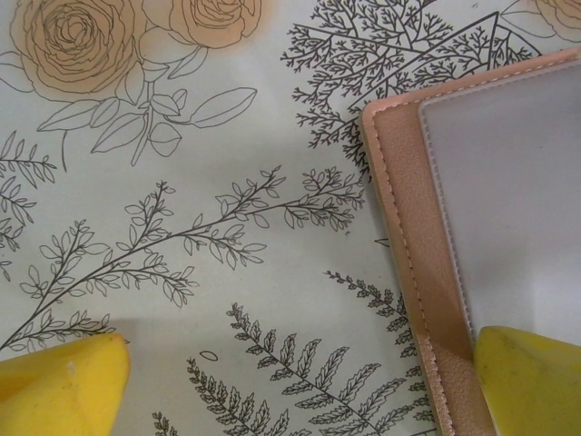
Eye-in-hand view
What left/right and up/down correction puts the card holder located at column 475, row 154 dead ahead of the jaws? Roughly is fine. Answer: 5 cm right; 5 cm up.
With 6 cm more along my pointing direction, would I still be short of the card holder located at column 475, row 154? Return a boolean. Answer: False
